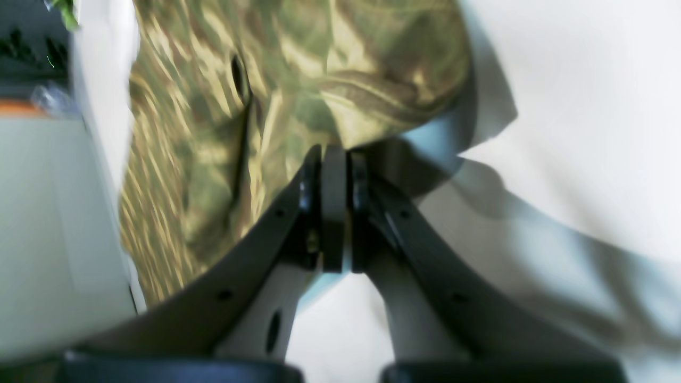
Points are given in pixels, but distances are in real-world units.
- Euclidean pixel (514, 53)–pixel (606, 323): 8.7cm
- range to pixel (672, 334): 7.6cm
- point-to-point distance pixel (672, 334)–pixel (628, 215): 3.3cm
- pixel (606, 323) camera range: 8.5cm
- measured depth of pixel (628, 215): 7.9cm
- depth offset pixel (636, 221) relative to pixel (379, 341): -7.2cm
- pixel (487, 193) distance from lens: 10.4cm
